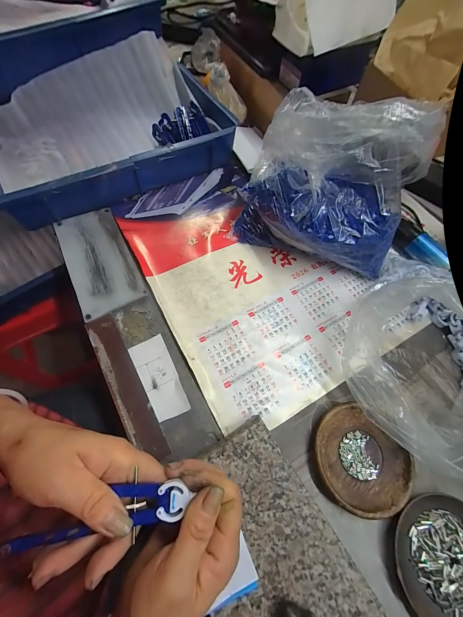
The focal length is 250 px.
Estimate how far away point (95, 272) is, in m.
0.388
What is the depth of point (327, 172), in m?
0.288
